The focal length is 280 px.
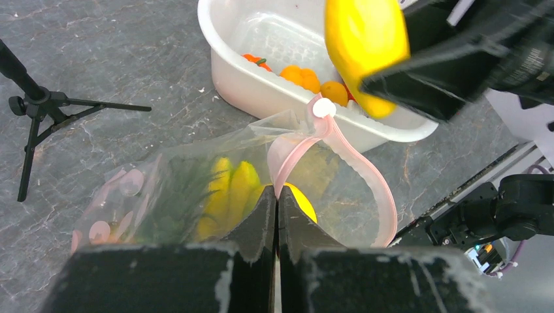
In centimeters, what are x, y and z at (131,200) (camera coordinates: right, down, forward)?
(-19.7, 5.6, 36.8)

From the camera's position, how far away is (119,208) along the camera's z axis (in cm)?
36.1

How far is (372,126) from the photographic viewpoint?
32.9cm

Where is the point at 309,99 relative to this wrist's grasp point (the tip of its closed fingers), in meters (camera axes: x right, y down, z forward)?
(0.033, -0.083, 0.166)

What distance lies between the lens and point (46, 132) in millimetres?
343

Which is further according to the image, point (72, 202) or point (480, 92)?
point (72, 202)

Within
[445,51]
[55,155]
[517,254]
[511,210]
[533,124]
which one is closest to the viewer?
[445,51]

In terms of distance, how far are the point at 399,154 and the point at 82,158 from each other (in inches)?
19.84

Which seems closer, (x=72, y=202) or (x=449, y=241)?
(x=72, y=202)

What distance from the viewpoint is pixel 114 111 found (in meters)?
0.399

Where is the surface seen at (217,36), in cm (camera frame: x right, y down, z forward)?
(-7.1, -13.4, 31.2)

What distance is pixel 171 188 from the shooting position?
0.384m

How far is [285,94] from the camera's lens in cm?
32.7

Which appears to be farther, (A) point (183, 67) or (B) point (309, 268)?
(A) point (183, 67)

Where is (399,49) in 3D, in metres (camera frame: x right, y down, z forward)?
(0.084, -0.077, 0.201)

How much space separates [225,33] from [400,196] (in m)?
0.397

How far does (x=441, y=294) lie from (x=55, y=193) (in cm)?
43.5

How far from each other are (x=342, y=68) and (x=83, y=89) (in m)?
0.375

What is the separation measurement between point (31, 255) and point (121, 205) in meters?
0.103

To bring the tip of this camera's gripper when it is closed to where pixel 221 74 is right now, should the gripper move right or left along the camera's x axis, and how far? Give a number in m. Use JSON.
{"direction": "left", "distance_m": 0.077}

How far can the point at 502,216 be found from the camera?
0.420 meters

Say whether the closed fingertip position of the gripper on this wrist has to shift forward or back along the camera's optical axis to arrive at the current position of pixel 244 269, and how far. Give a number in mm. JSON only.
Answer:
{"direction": "back", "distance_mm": 109}

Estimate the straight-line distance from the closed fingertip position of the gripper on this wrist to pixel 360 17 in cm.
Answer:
13.5

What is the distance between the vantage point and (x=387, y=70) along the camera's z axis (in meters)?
0.199

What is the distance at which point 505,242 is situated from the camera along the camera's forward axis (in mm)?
526

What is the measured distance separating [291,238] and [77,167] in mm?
388

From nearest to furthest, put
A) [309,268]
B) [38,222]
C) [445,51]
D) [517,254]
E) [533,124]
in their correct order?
1. [309,268]
2. [445,51]
3. [38,222]
4. [517,254]
5. [533,124]
